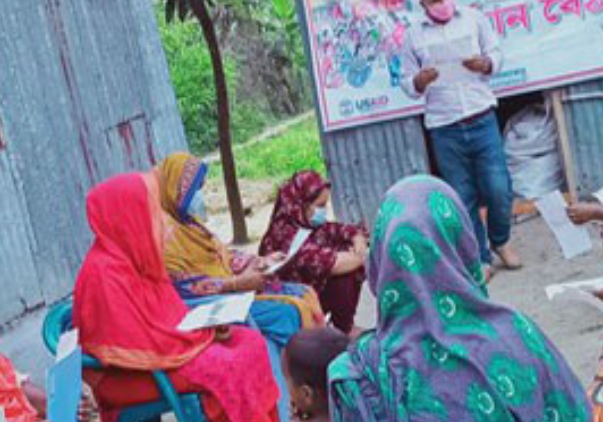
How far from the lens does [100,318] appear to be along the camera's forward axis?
4.24 metres

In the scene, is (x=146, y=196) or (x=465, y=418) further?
(x=146, y=196)

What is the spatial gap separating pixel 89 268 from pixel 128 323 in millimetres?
290

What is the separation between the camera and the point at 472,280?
2404 millimetres

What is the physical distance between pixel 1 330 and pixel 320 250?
1.83m

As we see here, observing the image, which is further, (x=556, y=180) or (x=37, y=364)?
(x=556, y=180)

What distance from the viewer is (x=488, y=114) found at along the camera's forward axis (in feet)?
22.7

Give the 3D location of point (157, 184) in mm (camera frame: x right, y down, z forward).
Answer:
(-675, -121, 4911)

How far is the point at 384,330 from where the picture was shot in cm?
241

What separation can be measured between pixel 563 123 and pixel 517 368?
607 centimetres

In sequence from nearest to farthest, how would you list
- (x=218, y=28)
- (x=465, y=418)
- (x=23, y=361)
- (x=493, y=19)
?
(x=465, y=418), (x=23, y=361), (x=493, y=19), (x=218, y=28)

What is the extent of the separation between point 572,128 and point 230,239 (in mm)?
3973

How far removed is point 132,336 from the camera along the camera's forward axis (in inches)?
165

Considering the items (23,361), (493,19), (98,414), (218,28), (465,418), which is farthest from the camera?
(218,28)

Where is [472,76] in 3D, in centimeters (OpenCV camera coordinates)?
(112, -88, 692)

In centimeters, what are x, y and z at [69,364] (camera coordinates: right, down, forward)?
(-81, 53, 364)

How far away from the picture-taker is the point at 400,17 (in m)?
8.22

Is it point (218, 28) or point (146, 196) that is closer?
point (146, 196)

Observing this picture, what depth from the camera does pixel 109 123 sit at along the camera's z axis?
726 centimetres

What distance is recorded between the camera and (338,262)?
17.8 ft

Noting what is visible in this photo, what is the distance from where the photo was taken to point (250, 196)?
13.4 m

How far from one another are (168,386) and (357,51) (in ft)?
15.5

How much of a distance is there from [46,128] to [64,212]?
530 mm
